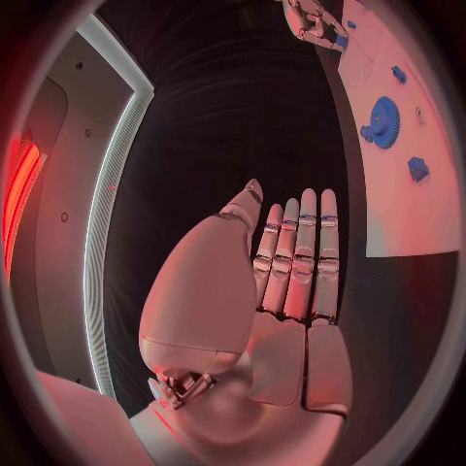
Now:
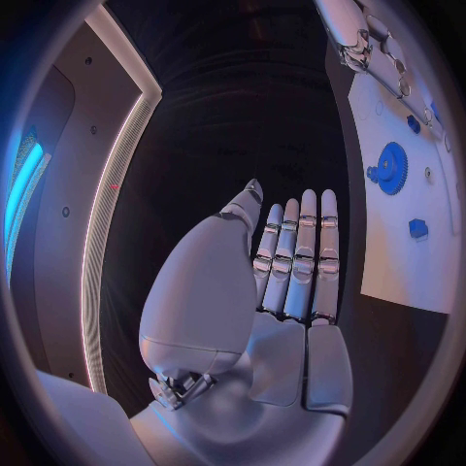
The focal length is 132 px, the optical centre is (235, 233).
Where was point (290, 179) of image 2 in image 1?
[287, 161]
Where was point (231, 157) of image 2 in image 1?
[227, 145]
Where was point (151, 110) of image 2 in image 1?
[145, 108]
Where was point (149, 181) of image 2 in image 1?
[146, 177]
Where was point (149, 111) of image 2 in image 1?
[143, 109]
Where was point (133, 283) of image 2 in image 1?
[134, 281]
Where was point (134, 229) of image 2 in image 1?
[133, 227]
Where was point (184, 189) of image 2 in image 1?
[181, 181]
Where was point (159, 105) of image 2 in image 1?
[152, 102]
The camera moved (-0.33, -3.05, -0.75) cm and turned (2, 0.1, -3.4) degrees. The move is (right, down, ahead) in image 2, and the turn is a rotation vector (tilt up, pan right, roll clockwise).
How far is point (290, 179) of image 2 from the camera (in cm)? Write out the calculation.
In image 1: (287, 161)
Lens distortion: too large to triangulate
Depth ~ 57.4 cm
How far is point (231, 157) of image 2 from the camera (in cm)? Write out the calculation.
In image 1: (227, 145)
Lens distortion: too large to triangulate
Depth ~ 68.6 cm
